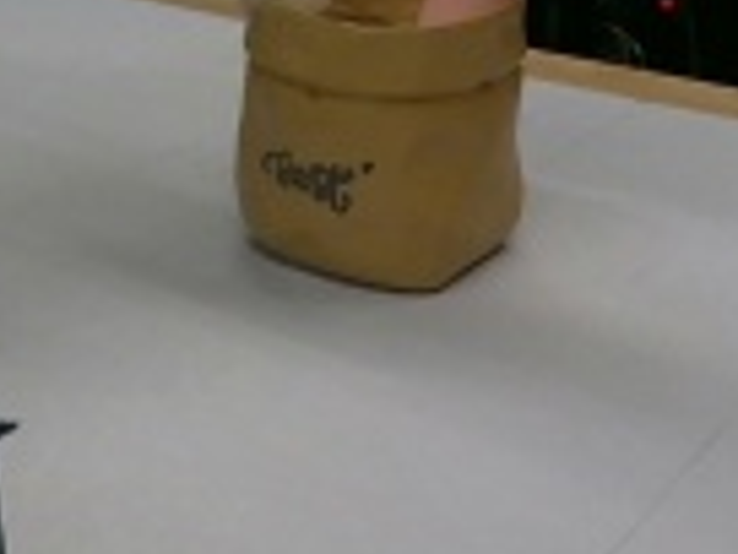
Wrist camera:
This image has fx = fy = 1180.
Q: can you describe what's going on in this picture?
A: a tan, bag-like container with a folded rim and dark curly lettering sits on a pale grey-white surface. the top of it is cut off by the frame, and there's a dark area with a bit of red in the upper right corner. the image is rather blurry.
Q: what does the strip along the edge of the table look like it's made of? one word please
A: wood
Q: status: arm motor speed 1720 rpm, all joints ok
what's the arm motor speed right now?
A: the arm motor speed is 1720 rpm.
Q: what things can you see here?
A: a tan container with dark writing on it, a pale tabletop with a light brown edge, and some small dark bits at the left edge.
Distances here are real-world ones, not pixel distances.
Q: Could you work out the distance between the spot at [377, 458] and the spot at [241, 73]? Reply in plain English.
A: The actual distance between the spot at [377, 458] and the spot at [241, 73] is close to 30.0 cm.
